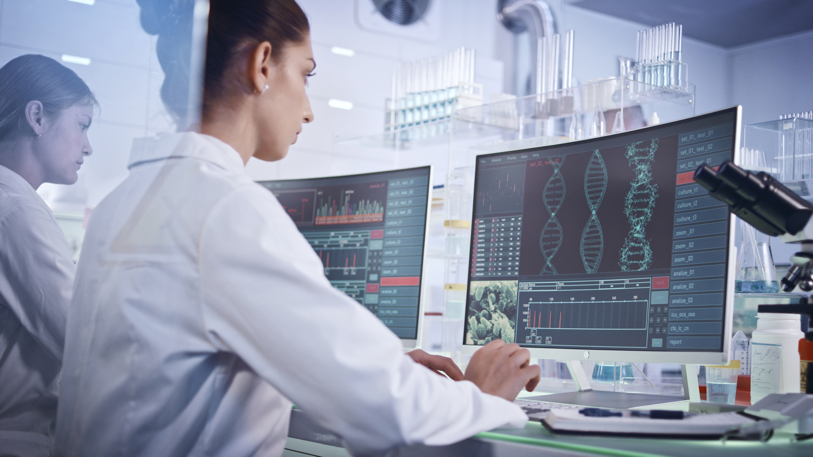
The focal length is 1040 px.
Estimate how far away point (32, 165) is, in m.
1.383
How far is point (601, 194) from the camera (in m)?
1.668
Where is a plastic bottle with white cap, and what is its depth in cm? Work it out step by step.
Position in the image: (775, 354)
Edges: (771, 393), (780, 314)
Size in the image = sqrt((780 - 771)**2 + (393 - 314)**2) = 80 px
True size ~ 12.1 cm
Distance = focal length * true size / size in the image = 1040 * 12.1 / 80 = 157.3 cm
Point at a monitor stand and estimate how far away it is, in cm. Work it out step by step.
Position in the image: (622, 397)
Edges: (523, 397), (698, 393)
Size in the image = sqrt((698 - 523)**2 + (397 - 393)**2) = 175 px
True size ~ 27.5 cm
Distance = focal length * true size / size in the image = 1040 * 27.5 / 175 = 163.4 cm
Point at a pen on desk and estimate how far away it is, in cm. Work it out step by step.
Position in the image: (635, 413)
Edges: (579, 411), (692, 415)
Size in the image = sqrt((692 - 579)**2 + (415 - 411)**2) = 113 px
True size ~ 14.5 cm
Distance = focal length * true size / size in the image = 1040 * 14.5 / 113 = 133.5 cm
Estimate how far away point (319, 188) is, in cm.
214.1
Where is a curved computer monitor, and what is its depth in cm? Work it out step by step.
Position in the image: (607, 248)
Edges: (468, 284), (729, 214)
Size in the image = sqrt((729 - 468)**2 + (284 - 214)**2) = 270 px
True size ~ 42.8 cm
Distance = focal length * true size / size in the image = 1040 * 42.8 / 270 = 164.9 cm
